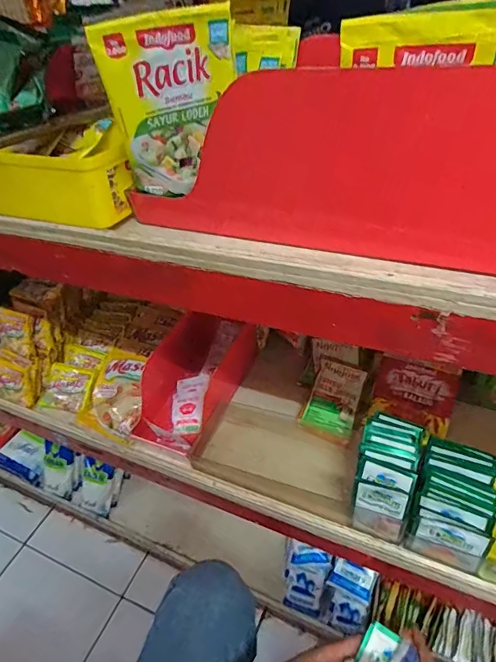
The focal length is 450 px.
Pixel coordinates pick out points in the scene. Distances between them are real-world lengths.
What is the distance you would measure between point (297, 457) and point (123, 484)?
0.61 meters

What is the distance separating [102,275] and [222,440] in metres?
0.37

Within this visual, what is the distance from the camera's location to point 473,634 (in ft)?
2.49

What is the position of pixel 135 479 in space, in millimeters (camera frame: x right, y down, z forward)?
(-282, 371, 1123)

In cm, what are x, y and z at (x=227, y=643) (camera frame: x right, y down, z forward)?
(-2.2, 33.4, 48.0)

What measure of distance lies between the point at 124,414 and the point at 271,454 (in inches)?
9.75

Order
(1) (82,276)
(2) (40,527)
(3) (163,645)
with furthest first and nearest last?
1. (2) (40,527)
2. (3) (163,645)
3. (1) (82,276)

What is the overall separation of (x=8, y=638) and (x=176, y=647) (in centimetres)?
85.4

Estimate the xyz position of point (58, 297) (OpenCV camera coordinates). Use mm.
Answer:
(-328, -58, 779)

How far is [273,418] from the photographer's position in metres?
0.72

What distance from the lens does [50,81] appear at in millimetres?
527

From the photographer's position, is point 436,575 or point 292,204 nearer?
point 292,204

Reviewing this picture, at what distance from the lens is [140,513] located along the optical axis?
1.07m

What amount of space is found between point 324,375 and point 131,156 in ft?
1.54

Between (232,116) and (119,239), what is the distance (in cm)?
14.1

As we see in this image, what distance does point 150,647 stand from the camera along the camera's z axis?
48.6cm

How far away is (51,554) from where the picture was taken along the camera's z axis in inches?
43.61

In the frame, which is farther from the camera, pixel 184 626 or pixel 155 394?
pixel 155 394

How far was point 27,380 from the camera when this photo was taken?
774 mm

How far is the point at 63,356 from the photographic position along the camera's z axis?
829 mm

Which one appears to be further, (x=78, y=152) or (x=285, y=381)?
(x=285, y=381)

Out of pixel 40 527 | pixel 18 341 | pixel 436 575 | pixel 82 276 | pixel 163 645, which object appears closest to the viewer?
pixel 82 276

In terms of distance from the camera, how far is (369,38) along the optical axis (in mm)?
258
